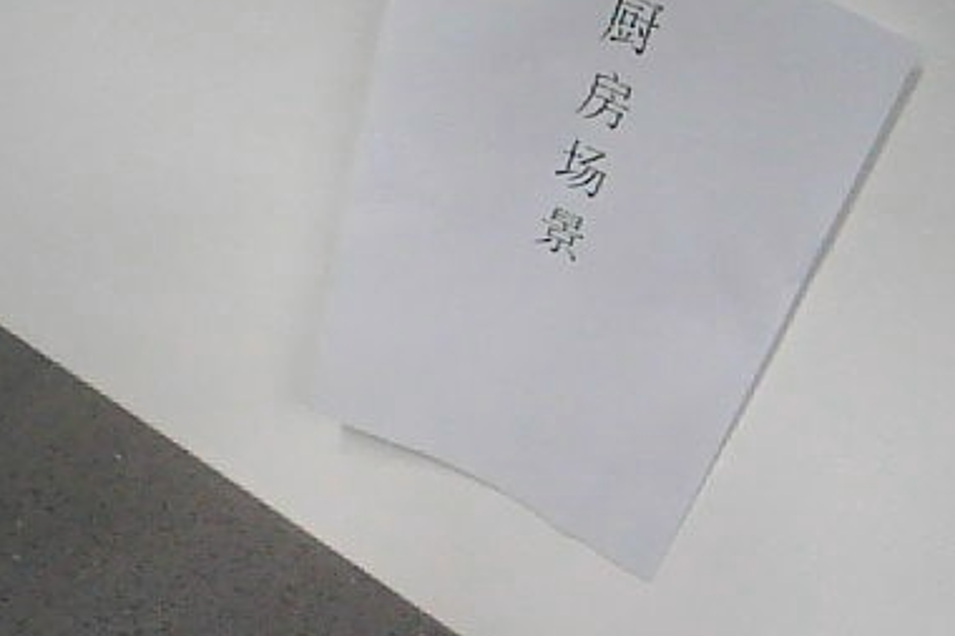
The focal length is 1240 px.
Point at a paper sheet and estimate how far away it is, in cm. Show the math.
Position in the image: (601, 242)
Endpoints: (372, 98), (789, 314)
Span in the image = √((789 − 372)² + (314 − 98)²) = 470 px
Actual span ≈ 21.3 cm
Distance = focal length × actual span ÷ span in the image = 1240 × 21.3 ÷ 470 = 56.2 cm
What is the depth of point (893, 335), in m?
0.512
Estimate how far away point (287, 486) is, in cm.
76.5
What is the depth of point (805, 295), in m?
0.525
